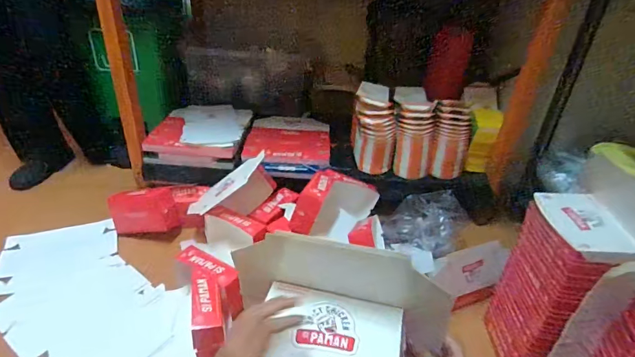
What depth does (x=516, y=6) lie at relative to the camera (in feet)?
3.48

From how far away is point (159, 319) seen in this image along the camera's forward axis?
922 millimetres

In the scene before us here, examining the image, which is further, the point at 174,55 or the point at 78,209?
the point at 78,209

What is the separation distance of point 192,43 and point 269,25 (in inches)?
11.58

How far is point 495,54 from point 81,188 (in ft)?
5.28

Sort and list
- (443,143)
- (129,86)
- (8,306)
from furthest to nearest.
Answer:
1. (443,143)
2. (129,86)
3. (8,306)

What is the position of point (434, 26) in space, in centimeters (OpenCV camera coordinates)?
(39.5, -51.0, 128.5)

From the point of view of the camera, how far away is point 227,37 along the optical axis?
1.45 m

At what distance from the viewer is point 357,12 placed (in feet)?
4.64

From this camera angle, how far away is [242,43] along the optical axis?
1.47m

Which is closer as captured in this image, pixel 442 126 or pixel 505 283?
pixel 505 283

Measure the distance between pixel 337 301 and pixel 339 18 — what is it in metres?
1.21

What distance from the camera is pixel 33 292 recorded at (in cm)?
96.2

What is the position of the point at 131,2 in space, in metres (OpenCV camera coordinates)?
(-0.612, -0.580, 1.259)

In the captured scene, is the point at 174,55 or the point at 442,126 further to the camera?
the point at 174,55

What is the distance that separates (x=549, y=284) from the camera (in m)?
0.70

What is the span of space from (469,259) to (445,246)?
0.397ft

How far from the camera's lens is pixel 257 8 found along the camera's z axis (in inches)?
55.93

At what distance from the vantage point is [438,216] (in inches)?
41.77

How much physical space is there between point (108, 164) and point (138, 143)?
48.4 centimetres

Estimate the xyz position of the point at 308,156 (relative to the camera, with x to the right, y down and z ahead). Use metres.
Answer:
(-0.029, -0.072, 1.267)

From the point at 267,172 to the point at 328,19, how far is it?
0.68 metres

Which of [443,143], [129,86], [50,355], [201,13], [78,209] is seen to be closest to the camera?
[50,355]
